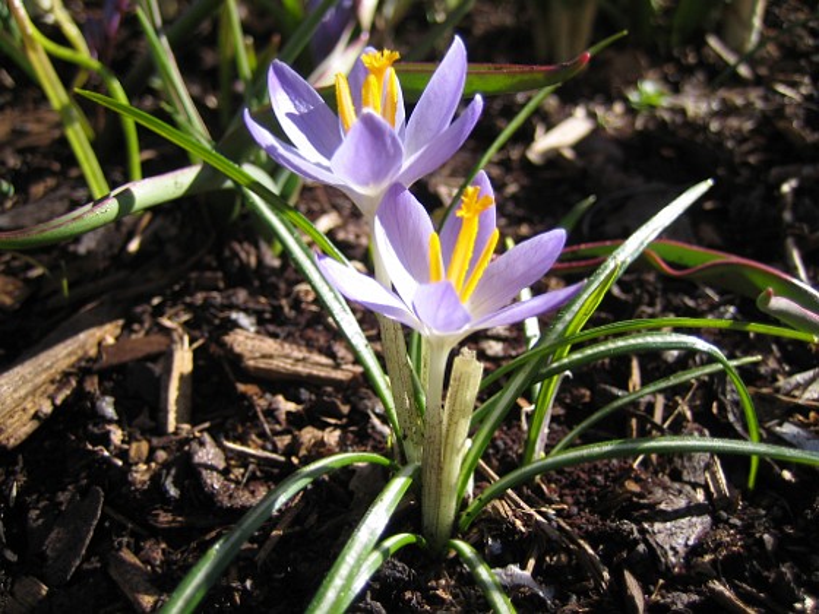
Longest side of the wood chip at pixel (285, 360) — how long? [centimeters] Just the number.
3.5
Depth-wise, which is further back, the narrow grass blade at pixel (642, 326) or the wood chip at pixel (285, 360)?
wood chip
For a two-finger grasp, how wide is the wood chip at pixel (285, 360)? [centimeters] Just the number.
0.9
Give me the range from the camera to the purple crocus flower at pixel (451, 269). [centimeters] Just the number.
22.6
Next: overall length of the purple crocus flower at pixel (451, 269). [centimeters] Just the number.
4.8
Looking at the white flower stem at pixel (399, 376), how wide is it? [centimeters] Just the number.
0.4
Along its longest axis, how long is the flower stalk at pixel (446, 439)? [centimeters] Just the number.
4.0
